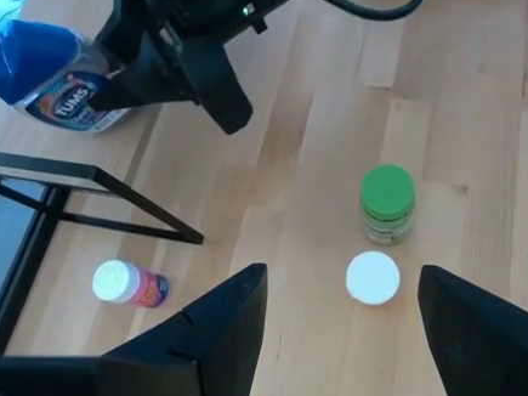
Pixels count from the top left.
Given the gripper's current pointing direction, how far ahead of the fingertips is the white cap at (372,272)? 209 mm
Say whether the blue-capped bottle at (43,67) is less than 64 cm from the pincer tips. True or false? True
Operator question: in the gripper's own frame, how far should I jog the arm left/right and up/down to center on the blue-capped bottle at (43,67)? Left by 220 mm; up by 61 mm
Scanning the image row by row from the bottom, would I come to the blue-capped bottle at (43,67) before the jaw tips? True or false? False
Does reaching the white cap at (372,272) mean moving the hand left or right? Right
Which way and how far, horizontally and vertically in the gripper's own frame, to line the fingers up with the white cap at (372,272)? Right by 44 mm; down by 107 mm
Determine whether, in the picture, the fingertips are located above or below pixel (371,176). Below
